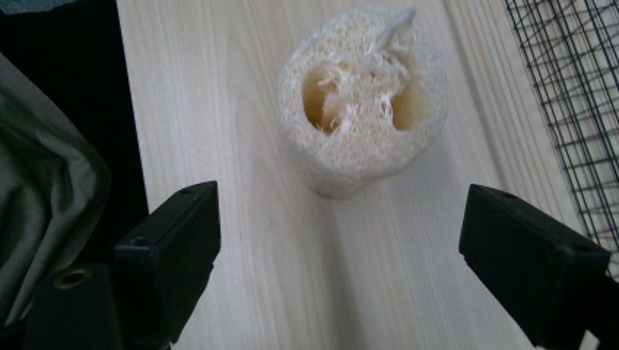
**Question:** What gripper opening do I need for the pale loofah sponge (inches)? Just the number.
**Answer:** 2.3

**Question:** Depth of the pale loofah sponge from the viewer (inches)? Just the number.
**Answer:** 4.4

